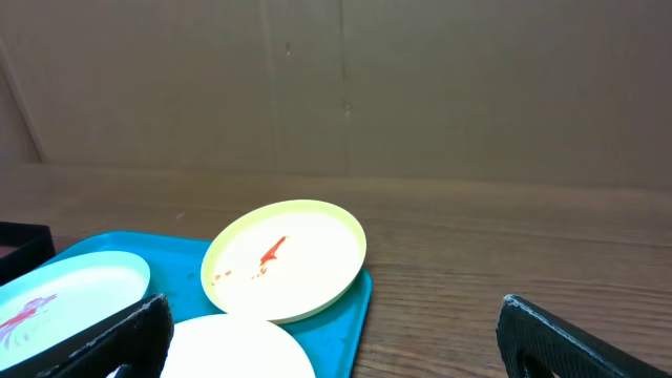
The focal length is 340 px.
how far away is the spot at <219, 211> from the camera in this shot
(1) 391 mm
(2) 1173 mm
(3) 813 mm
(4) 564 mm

(4)

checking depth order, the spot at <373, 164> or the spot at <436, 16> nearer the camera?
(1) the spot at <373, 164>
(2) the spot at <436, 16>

(2)

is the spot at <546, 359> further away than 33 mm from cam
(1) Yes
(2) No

(1)

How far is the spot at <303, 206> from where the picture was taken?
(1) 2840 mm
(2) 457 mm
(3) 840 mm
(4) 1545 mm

(2)

